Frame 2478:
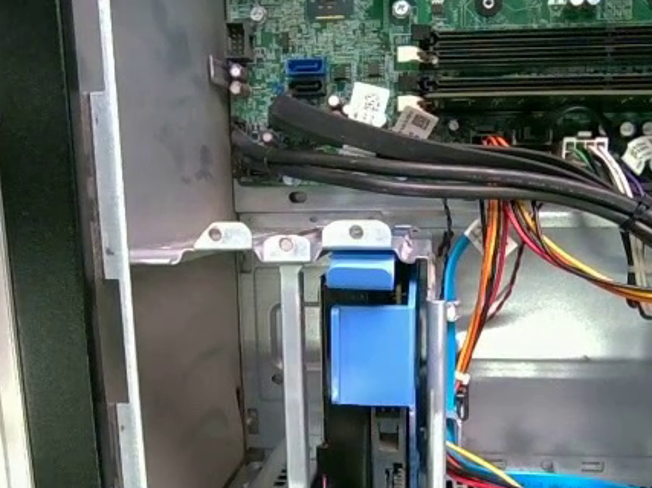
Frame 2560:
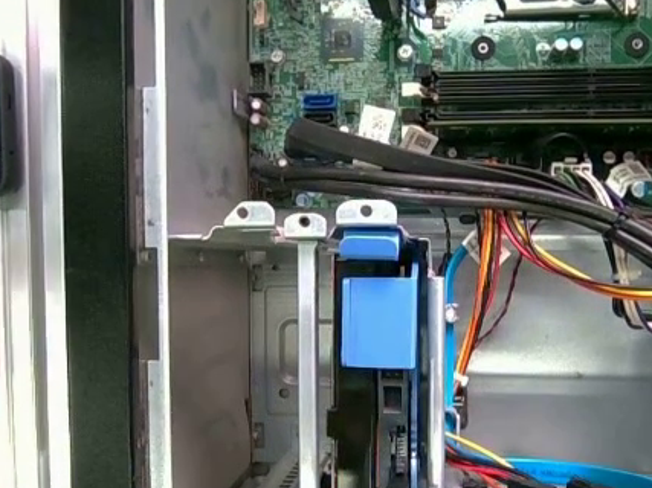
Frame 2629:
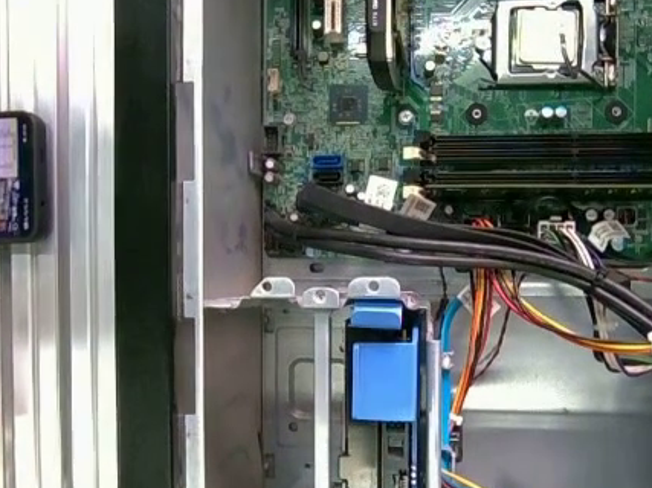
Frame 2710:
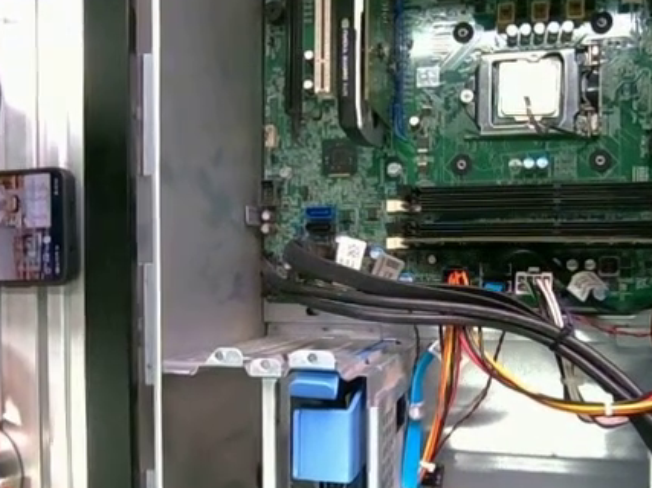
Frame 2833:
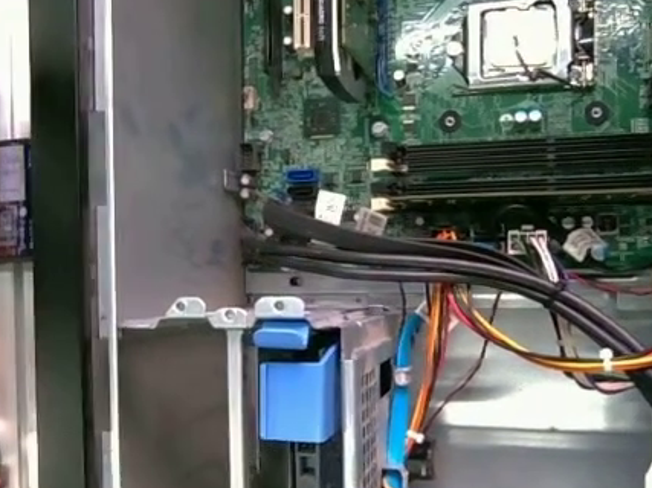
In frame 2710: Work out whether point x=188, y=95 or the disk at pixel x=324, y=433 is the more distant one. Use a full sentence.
Between point x=188, y=95 and the disk at pixel x=324, y=433, the object deeper in the scene is point x=188, y=95.
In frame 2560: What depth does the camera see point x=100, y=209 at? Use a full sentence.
The range from the camera to point x=100, y=209 is 17.0 cm.
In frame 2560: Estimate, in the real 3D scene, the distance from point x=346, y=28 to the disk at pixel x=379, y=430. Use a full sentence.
In the real scene, point x=346, y=28 and the disk at pixel x=379, y=430 are separated by 22.2 cm, point to point.
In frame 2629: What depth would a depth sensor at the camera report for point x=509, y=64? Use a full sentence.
Point x=509, y=64 lies at roughly 33.1 cm from the camera.
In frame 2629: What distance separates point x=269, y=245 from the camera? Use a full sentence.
The estimated depth of point x=269, y=245 from the camera is 34.8 cm.
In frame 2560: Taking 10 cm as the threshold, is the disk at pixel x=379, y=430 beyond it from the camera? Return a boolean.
True
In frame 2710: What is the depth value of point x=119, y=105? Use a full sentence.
The camera sees point x=119, y=105 at a depth of 22.7 cm.
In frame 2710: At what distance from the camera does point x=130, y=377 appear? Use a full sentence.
The image puts point x=130, y=377 at a depth of 22.0 cm.
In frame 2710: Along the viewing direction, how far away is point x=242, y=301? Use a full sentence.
The distance between the lens and point x=242, y=301 is 35.4 cm.
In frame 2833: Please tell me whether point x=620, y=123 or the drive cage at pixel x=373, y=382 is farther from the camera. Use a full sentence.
Looking at point x=620, y=123 and the drive cage at pixel x=373, y=382, the one further back is point x=620, y=123.
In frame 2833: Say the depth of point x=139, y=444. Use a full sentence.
Along the camera's viewing axis, point x=139, y=444 is 25.4 cm out.
